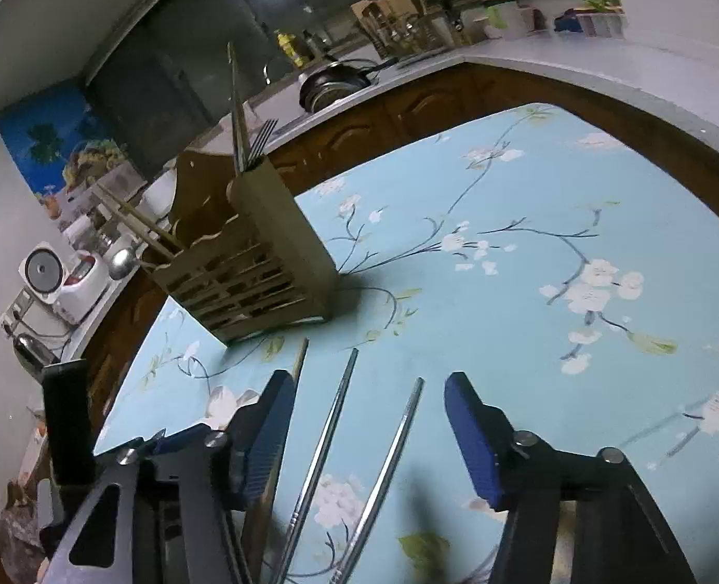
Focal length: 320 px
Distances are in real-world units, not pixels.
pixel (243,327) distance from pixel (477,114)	1090 mm
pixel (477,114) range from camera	960 mm
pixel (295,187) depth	1183 mm
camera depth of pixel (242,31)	1225 mm
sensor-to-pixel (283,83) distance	1313 mm
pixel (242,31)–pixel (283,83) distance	482 mm
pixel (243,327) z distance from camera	281 mm
